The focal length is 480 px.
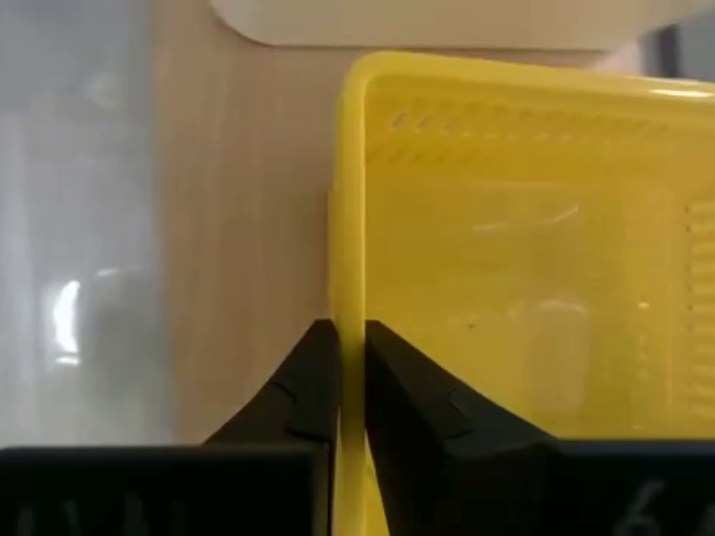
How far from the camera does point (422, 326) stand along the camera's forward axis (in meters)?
0.184

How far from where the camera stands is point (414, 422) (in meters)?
0.069

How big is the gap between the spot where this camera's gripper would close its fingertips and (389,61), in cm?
6.5

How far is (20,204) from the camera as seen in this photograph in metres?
0.175

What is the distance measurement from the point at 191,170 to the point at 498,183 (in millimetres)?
123

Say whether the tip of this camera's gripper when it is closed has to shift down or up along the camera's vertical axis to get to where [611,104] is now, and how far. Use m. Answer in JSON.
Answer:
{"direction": "up", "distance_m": 0.061}

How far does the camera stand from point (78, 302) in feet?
0.592

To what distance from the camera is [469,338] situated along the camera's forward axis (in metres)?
0.189

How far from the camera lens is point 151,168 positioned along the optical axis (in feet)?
0.627

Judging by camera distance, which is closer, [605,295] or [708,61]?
[605,295]

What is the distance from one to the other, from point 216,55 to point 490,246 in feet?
0.453

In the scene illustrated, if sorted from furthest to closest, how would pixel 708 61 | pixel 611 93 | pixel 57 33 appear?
pixel 708 61 → pixel 57 33 → pixel 611 93

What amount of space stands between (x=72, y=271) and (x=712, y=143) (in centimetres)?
22.7

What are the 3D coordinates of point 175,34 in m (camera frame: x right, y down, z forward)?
(-0.077, -0.098, 0.195)

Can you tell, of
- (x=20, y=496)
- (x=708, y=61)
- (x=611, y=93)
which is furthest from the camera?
(x=708, y=61)

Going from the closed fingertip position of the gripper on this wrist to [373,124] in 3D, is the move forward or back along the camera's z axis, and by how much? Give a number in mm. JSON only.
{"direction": "forward", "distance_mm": 24}

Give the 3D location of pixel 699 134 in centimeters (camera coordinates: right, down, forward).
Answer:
(10.1, -4.0, 15.3)

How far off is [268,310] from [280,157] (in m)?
0.067

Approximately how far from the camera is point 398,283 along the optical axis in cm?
18.0

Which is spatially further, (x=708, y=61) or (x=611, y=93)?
(x=708, y=61)

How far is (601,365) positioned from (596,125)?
0.107m

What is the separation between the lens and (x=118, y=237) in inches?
7.33

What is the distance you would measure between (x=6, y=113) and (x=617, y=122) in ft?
0.695

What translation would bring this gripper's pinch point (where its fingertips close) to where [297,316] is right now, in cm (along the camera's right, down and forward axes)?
(-2.7, 0.2, 9.9)

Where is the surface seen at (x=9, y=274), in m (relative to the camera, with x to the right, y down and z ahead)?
(-0.133, 0.003, 0.173)

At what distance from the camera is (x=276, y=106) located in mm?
207
